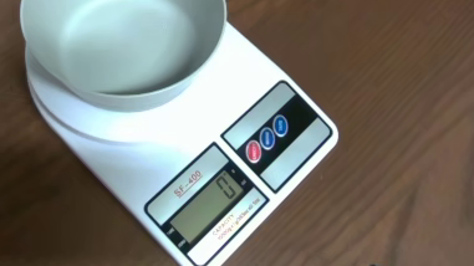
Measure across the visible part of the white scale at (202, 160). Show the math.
Physical size: about 15.0 cm
Edge pixels: (101, 181), (244, 38)
Size in pixels = sqrt((244 - 101)^2 + (181 - 38)^2) = 202 px
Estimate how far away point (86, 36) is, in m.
0.275
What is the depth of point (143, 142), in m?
0.270
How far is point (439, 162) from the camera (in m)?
0.312
